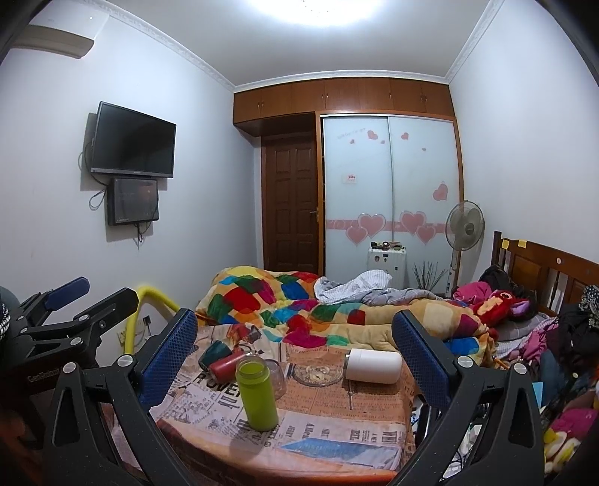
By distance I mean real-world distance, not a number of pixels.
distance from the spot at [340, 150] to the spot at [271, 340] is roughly 2.00 m
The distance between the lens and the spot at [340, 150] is 2.20 m.
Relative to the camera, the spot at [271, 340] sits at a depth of 0.84 m.
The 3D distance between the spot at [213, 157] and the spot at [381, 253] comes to 1.86 m.
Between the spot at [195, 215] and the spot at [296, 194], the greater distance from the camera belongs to the spot at [296, 194].
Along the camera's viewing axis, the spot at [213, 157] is 2.12 m out.
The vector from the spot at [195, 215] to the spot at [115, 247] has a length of 0.89 m.
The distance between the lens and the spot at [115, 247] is 1.12 m.
